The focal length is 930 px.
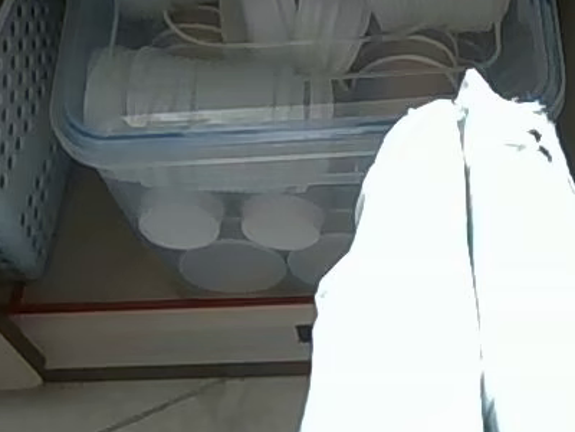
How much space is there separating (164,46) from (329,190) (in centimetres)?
14.4

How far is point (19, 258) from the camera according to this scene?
75.0cm

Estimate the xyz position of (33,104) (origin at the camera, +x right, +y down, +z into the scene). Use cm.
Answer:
(-18.7, -8.4, 71.3)

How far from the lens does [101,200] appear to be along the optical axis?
791 millimetres

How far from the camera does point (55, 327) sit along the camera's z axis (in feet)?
2.39

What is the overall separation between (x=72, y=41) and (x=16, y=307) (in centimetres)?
24.5

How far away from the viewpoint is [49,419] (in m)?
0.81

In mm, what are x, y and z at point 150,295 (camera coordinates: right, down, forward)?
(-104, 61, 737)

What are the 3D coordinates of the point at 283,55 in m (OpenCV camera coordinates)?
(-0.001, -0.104, 0.606)

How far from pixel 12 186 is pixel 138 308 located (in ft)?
0.42

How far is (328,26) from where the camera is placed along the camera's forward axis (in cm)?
61.1

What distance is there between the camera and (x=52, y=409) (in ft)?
2.67

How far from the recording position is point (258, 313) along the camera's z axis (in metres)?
0.71

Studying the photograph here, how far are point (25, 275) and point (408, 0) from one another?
0.38 meters

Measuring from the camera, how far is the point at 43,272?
0.77m

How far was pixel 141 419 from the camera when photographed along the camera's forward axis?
797 mm
